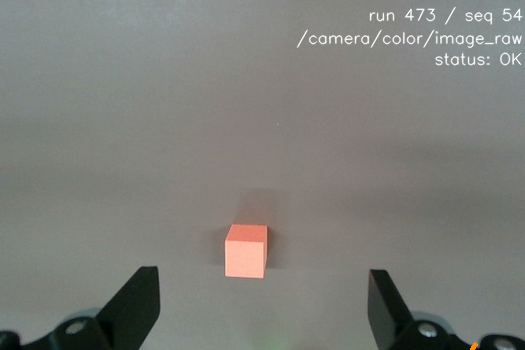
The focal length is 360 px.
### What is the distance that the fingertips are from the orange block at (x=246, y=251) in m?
0.415

